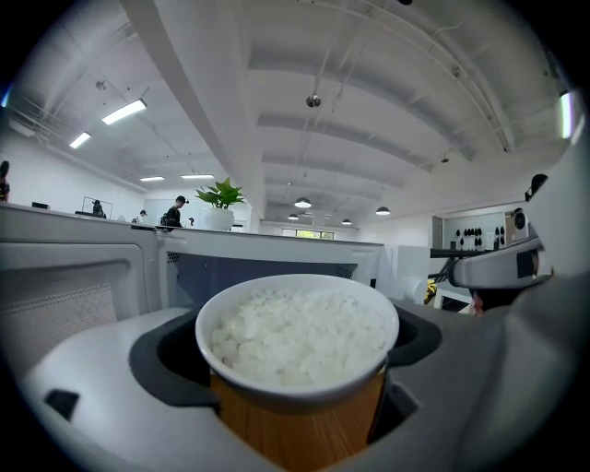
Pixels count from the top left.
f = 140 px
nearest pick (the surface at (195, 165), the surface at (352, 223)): surface at (195, 165)
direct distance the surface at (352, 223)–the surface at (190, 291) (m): 6.8
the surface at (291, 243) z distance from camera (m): 0.2
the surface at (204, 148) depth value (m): 3.0
